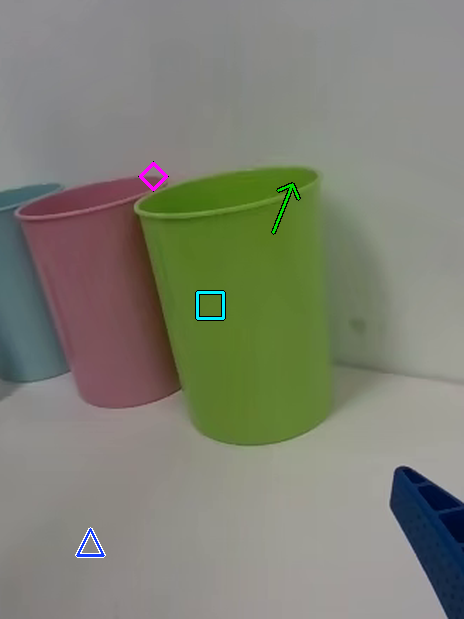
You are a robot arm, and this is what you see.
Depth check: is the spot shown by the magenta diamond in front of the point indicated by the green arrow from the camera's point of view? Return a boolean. false
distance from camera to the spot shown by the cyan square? Looks like 458 mm.
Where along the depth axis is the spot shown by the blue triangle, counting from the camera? Maybe 425 mm.
